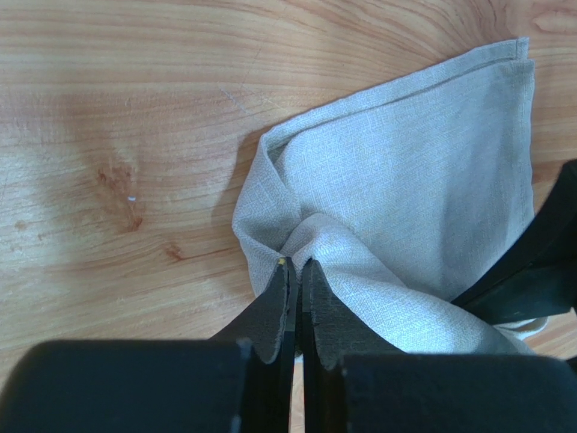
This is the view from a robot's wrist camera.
In this photo, of the light wooden table seen at x=47, y=135 and the beige-tan woven cloth napkin seen at x=418, y=180, the more distant one is the beige-tan woven cloth napkin.
The z-distance from the camera to pixel x=367, y=113 is 18 cm.
Of pixel x=12, y=246 and pixel x=376, y=125, the one sitting further away is pixel x=376, y=125.
Of the two, pixel x=331, y=34 and pixel x=460, y=70, the farther is pixel x=460, y=70.
